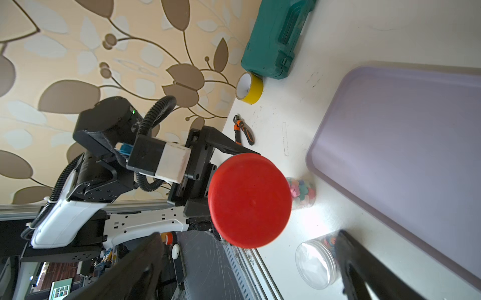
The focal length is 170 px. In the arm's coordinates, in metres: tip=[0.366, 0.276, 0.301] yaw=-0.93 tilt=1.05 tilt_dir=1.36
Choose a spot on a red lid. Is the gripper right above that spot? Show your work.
Red lid: at (249, 192)
Spot straight below the gripper: (284, 233)
Offset right in the image ≈ -0.012 m
Offset up in the image ≈ 0.027 m
Image right, in the arm's axes = (cos(yaw), sin(yaw)) = (cos(-0.93), sin(-0.93)) = (0.598, -0.802)
Image up, in the arm's axes = (-sin(yaw), cos(yaw)) = (0.802, 0.598)
Move = offset right * image right + offset up * image up = -0.012 * (0.598, -0.802) + 0.027 * (0.802, 0.598) = (0.014, 0.026) m
Goal = tip + move = (0.366, 0.276) + (0.014, 0.026) = (0.380, 0.302) m
Distance to move = sqrt(0.014^2 + 0.026^2) = 0.030 m
Lined up (within 0.02 m)? 0.030 >= 0.02, so no
